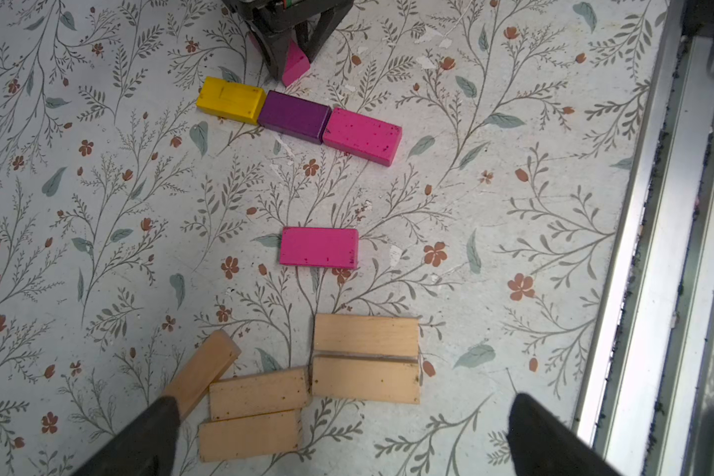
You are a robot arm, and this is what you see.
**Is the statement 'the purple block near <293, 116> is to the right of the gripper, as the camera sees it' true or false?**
False.

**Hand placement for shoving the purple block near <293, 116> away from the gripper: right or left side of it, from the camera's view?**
Right.

